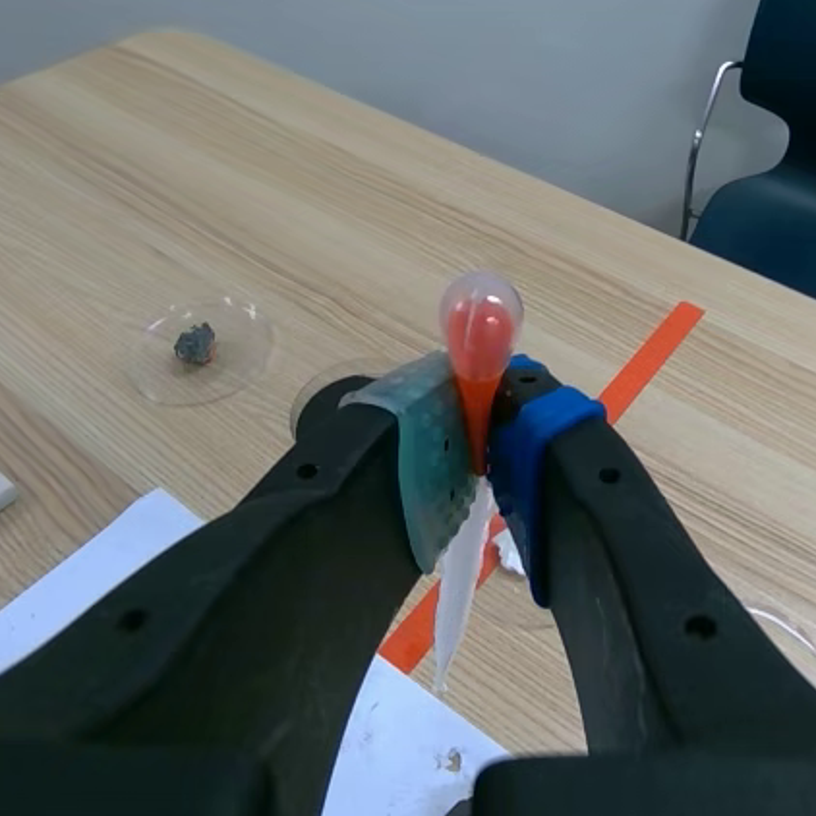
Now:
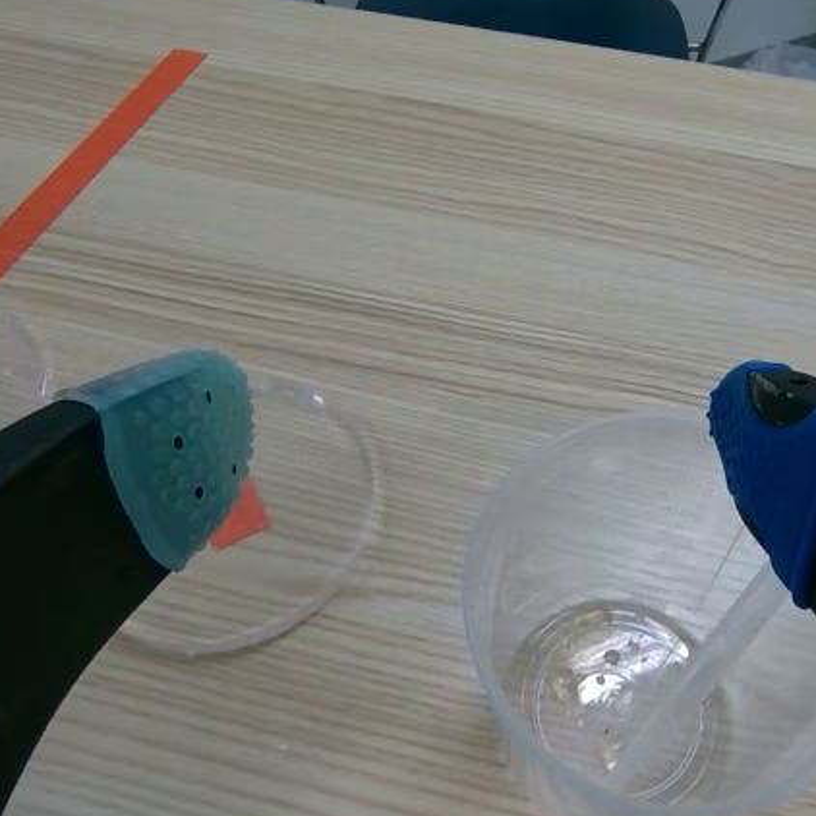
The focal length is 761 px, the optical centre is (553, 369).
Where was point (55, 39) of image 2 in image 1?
[601, 271]
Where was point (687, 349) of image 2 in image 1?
out of view
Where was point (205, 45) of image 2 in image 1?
[705, 303]
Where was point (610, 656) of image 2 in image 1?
out of view
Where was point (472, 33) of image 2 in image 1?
out of view
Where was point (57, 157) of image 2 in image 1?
[610, 374]
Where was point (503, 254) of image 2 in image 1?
out of view
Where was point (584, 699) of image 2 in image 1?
out of view
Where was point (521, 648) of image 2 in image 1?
out of view
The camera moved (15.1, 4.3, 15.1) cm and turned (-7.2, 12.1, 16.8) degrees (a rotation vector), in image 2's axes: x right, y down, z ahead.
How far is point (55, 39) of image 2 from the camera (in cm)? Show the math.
In image 1: (601, 271)
Lens distortion: too large to triangulate
Depth ≈ 39.7 cm
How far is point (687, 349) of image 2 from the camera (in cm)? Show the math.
In image 1: out of view, so can't triangulate
Depth ≈ 29.3 cm
